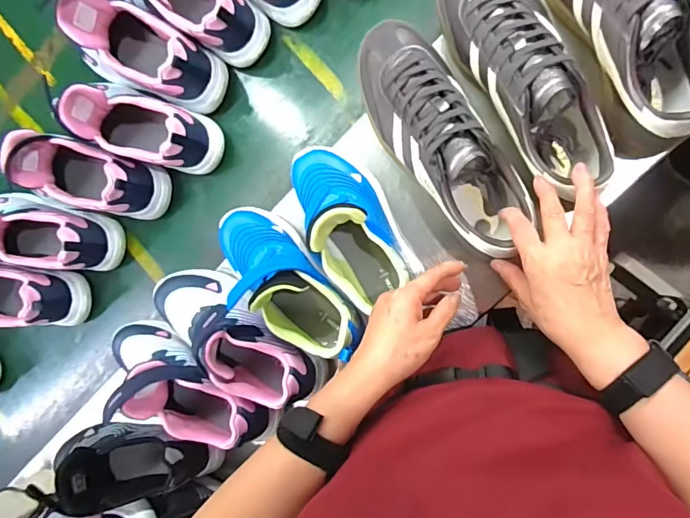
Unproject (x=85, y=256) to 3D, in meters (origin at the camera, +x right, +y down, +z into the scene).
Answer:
(-0.333, -0.002, 0.625)

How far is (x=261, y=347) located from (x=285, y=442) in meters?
0.16

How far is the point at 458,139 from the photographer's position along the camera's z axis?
0.42m

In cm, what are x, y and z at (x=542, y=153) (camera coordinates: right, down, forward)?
(20.4, -10.8, 45.7)

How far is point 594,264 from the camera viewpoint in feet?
1.21

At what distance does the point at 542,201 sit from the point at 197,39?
1.436 feet

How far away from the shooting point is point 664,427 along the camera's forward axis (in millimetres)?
303

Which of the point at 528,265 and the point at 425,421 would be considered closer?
the point at 425,421

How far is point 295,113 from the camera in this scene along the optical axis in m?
0.60

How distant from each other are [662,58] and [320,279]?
41.2cm

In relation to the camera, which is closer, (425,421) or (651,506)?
(651,506)

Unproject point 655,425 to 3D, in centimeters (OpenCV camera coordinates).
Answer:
(22.6, 12.1, 30.7)

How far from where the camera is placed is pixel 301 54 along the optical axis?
0.59 m

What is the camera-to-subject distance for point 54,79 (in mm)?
684

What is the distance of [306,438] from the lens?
0.34m

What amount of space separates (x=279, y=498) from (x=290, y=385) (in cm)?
16.0

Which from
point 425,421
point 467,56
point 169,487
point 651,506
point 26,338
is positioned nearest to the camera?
point 651,506

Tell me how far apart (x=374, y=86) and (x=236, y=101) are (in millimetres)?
211

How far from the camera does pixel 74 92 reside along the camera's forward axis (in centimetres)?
54.9

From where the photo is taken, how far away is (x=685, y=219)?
112.0cm

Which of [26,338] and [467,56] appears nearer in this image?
[467,56]

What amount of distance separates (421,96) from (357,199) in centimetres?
12.3

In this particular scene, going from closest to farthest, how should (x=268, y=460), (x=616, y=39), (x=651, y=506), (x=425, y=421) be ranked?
(x=651, y=506), (x=425, y=421), (x=268, y=460), (x=616, y=39)
